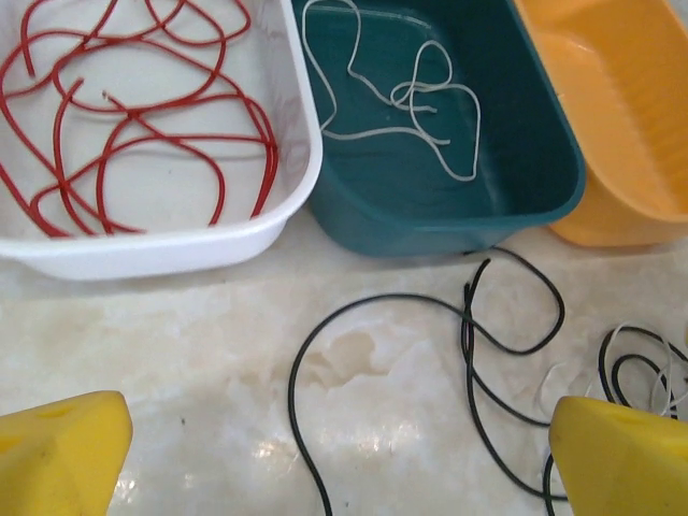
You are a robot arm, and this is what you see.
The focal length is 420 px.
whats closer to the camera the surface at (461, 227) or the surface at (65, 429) surface at (65, 429)
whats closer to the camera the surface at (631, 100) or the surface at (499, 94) surface at (499, 94)
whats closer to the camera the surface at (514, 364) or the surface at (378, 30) surface at (514, 364)
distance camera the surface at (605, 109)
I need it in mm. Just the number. 372
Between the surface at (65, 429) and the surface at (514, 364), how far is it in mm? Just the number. 242
